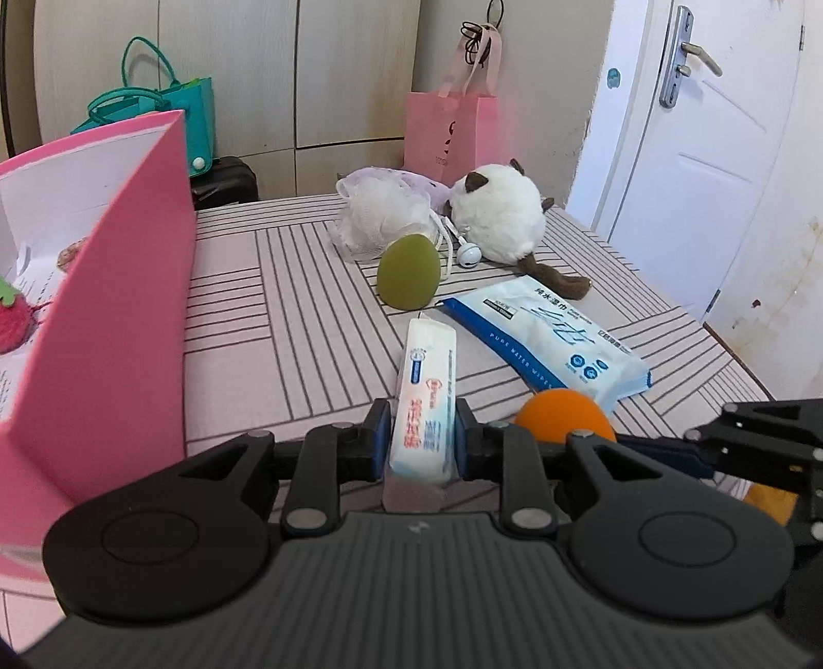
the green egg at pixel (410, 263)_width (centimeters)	4
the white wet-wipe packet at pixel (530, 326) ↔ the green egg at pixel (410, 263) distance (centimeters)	8
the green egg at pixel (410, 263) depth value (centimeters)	23
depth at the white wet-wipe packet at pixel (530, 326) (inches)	8
